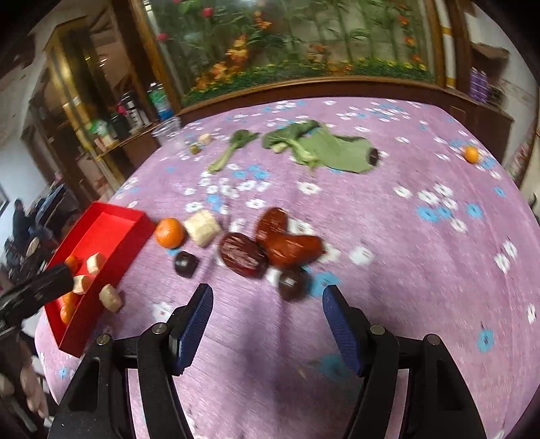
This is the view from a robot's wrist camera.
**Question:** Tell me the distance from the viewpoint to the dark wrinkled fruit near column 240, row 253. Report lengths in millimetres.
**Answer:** roughly 171 millimetres

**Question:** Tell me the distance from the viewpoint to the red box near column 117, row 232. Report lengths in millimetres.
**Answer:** roughly 289 millimetres

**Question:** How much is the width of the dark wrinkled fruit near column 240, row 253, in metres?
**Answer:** roughly 0.030 metres

